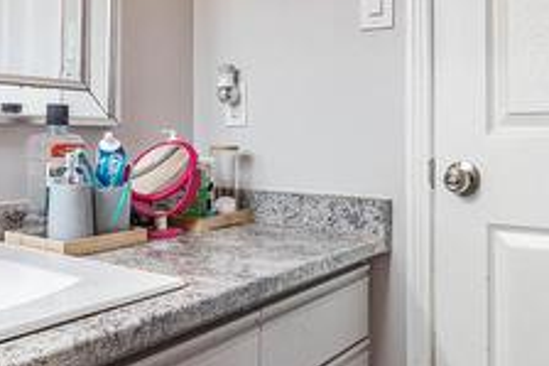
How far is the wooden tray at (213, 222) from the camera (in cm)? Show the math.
Edge pixels: (181, 228), (253, 215)
True span ≈ 16.4 cm
Span in the image = sqrt((253 - 181)^2 + (228 - 215)^2) = 73 px
Focal length ≈ 590 px
Distance = focal length * true span / span in the image = 590 * 16.4 / 73 = 132.5 cm
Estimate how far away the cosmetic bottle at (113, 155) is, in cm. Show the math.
Edge pixels: (110, 131), (105, 187)
True span ≈ 11.0 cm
Span in the image = sqrt((110 - 105)^2 + (187 - 131)^2) = 56 px
Distance = focal length * true span / span in the image = 590 * 11.0 / 56 = 115.9 cm
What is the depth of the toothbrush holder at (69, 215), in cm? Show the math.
Edge pixels: (68, 182), (68, 240)
True span ≈ 10.6 cm
Span in the image = 240 - 182 = 58 px
Distance = focal length * true span / span in the image = 590 * 10.6 / 58 = 107.8 cm
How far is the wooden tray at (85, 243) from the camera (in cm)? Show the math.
Edge pixels: (4, 242), (148, 239)
True span ≈ 26.5 cm
Span in the image = sqrt((148 - 4)^2 + (242 - 239)^2) = 144 px
Distance = focal length * true span / span in the image = 590 * 26.5 / 144 = 108.6 cm
